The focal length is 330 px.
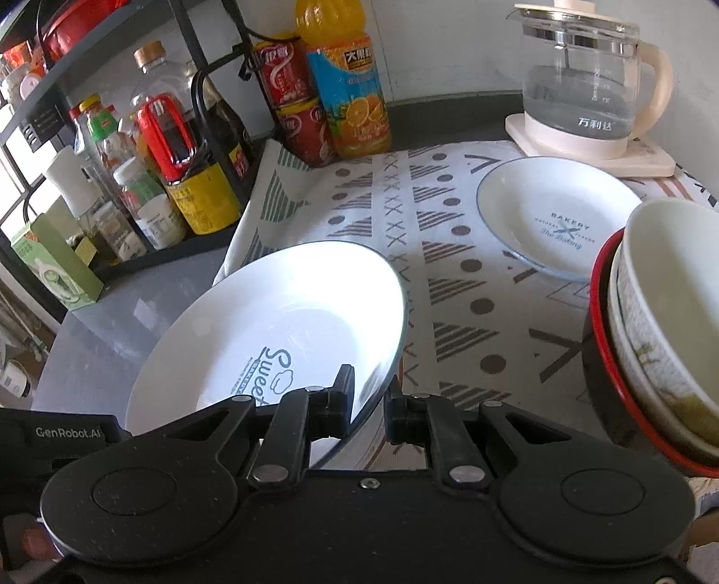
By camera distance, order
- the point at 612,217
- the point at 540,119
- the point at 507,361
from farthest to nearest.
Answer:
the point at 540,119, the point at 612,217, the point at 507,361

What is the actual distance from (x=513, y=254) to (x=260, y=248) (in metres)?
0.241

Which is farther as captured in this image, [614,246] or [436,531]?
[614,246]

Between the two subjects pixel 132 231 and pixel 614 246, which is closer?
pixel 614 246

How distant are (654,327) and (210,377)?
0.238 meters

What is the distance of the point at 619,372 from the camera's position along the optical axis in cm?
11.7

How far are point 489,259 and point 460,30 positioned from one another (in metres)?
0.341

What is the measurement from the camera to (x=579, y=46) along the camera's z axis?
0.671ft

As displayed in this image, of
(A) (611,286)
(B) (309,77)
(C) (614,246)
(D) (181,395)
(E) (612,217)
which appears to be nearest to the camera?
(A) (611,286)

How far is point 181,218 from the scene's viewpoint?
0.384 m

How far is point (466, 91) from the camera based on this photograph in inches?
16.22

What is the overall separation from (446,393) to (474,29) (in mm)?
458

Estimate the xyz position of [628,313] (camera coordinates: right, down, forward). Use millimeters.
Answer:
(109, 6, 109)

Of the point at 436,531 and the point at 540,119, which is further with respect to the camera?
the point at 540,119

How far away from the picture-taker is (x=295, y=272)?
0.207m

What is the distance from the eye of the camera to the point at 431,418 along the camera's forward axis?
81mm

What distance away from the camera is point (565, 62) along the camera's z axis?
0.227m

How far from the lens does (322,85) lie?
1.108 feet

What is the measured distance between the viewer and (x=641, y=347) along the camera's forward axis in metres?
0.100

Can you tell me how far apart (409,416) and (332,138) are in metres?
0.414

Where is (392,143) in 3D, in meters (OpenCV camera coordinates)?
(0.032, -0.208, 0.416)

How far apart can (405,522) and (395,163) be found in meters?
0.396

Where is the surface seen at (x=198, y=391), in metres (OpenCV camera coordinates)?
(-0.110, 0.060, 0.191)
